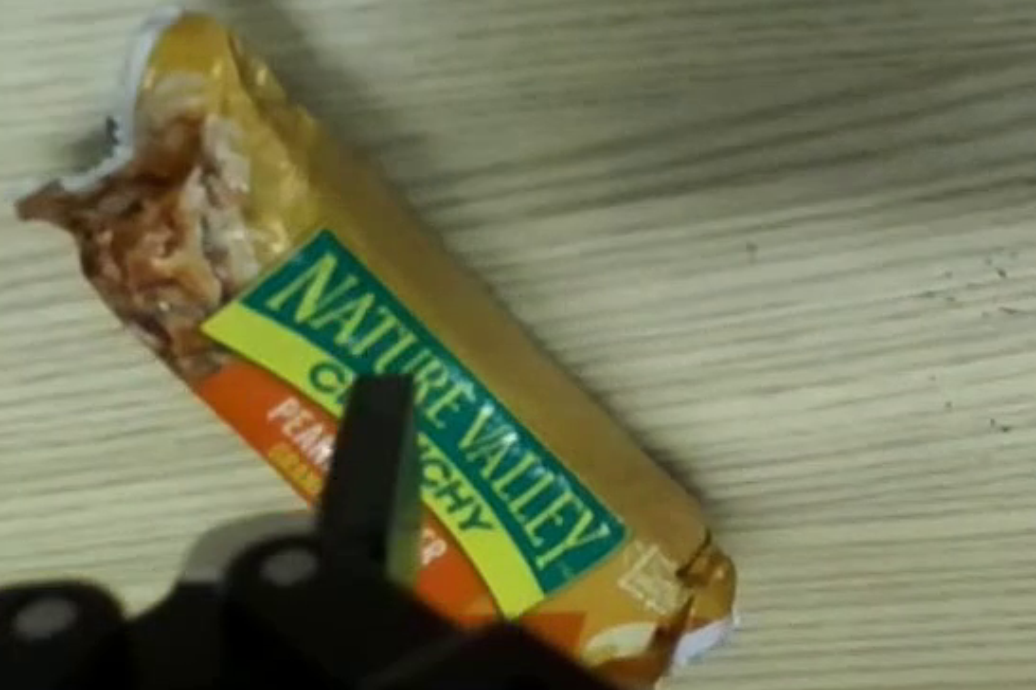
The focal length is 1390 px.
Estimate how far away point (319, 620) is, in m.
0.110
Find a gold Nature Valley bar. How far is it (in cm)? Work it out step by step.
Location: (493, 435)
Opposite edges: (117, 112), (672, 667)
Size in the image = √((672 − 117)² + (667 − 112)²) = 785 px
Actual size ≈ 12.5 cm
Distance from the camera = focal length × actual size / size in the image = 1390 × 12.5 / 785 = 22.1 cm
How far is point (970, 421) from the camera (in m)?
0.228
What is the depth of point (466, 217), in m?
0.219
